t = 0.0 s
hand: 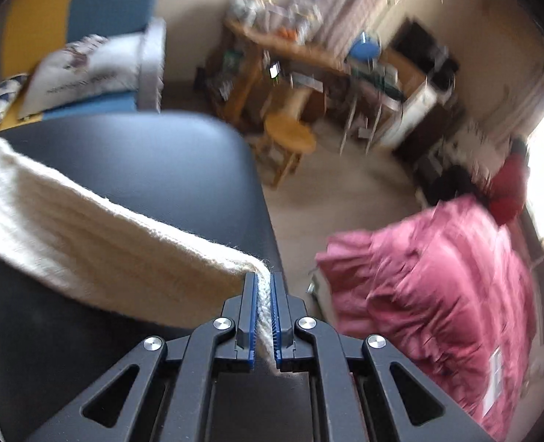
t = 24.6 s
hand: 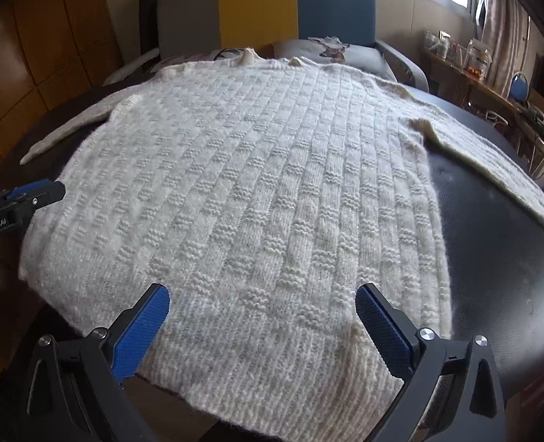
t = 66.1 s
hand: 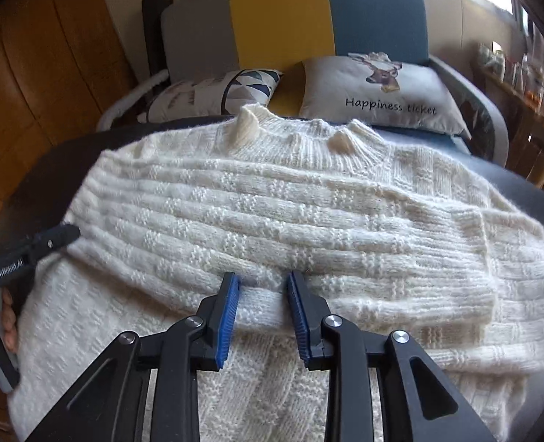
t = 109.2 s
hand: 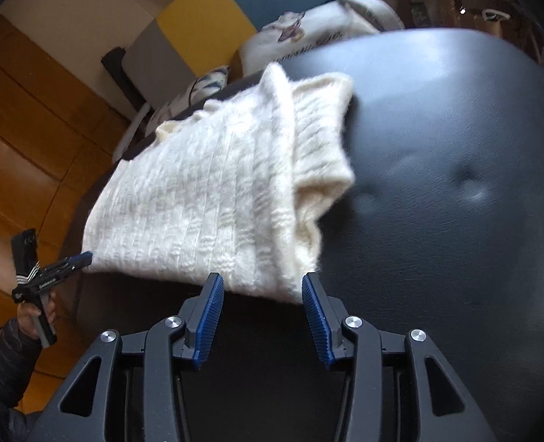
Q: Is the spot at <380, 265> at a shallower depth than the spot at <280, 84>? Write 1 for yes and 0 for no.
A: 1
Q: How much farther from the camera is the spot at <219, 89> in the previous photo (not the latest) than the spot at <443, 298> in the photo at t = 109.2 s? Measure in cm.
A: 51.5 centimetres
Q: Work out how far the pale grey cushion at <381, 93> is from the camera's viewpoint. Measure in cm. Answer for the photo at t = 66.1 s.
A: 49.9 centimetres
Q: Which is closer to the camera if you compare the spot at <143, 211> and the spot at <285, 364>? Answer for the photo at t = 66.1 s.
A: the spot at <285, 364>
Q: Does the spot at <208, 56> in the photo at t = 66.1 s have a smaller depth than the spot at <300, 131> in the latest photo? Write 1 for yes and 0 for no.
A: 0
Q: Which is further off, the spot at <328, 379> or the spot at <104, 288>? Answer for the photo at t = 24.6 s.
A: the spot at <104, 288>
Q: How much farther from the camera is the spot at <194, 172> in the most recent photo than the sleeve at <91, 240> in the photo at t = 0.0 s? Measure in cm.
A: 7.9 centimetres
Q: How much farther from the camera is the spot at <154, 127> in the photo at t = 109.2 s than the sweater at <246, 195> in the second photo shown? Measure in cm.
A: 70.2 centimetres
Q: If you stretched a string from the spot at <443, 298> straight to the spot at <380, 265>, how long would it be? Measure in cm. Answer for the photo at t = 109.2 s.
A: 4.6 centimetres
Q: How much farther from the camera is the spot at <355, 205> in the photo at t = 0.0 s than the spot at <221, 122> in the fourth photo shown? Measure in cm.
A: 95.8 centimetres
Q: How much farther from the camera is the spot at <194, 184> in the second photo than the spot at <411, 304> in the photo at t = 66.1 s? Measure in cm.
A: 8.4 centimetres
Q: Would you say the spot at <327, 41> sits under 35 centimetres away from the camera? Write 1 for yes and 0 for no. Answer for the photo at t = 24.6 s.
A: 0
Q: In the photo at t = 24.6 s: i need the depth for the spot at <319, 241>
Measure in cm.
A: 14.4 centimetres
